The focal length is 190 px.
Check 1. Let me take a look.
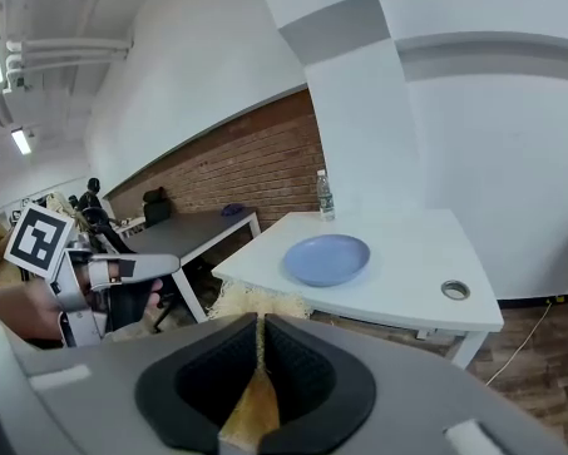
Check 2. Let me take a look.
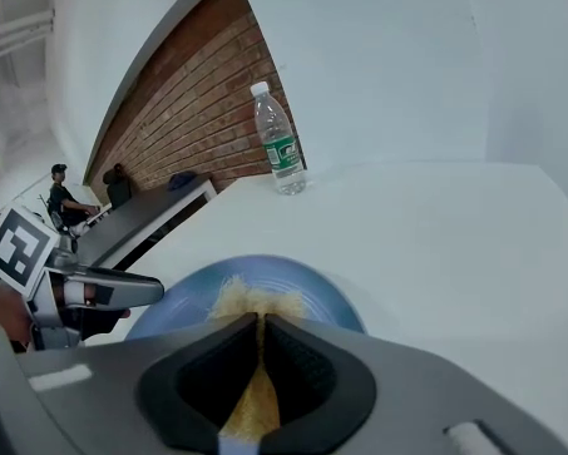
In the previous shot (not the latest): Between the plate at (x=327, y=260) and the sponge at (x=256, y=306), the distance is 0.478m.
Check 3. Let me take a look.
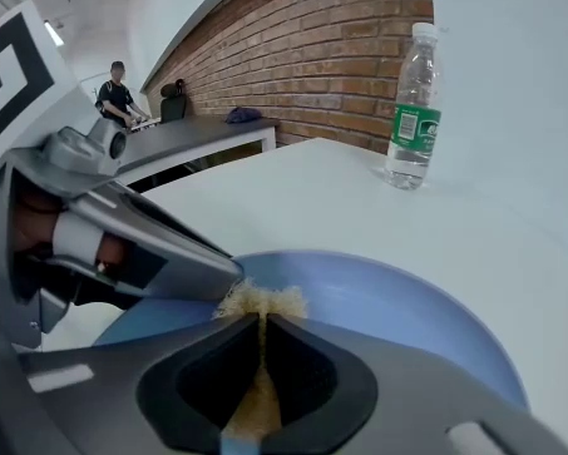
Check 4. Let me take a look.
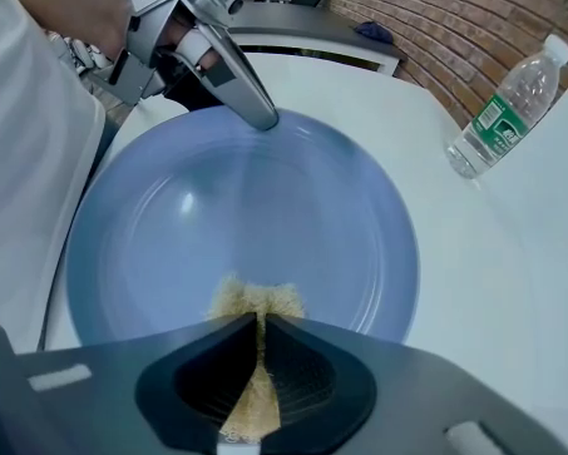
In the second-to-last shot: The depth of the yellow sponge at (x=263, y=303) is 0.118m.
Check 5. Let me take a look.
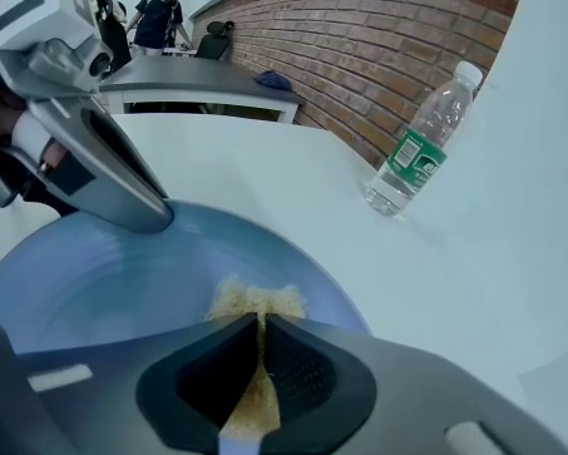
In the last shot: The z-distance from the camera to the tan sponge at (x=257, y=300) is 0.124m.
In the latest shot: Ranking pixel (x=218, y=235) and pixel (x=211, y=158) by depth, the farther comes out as pixel (x=211, y=158).
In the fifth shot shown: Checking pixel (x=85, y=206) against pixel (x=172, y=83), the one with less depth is pixel (x=85, y=206).
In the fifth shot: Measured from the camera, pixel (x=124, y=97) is 0.418m away.
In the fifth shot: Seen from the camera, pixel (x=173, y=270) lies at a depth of 0.114m.
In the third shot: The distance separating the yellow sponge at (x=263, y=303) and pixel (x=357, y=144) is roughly 0.645m.
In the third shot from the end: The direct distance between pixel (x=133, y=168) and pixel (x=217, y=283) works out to 0.670m.
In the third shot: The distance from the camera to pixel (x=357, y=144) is 0.603m.
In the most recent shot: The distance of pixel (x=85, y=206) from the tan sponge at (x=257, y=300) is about 0.119m.
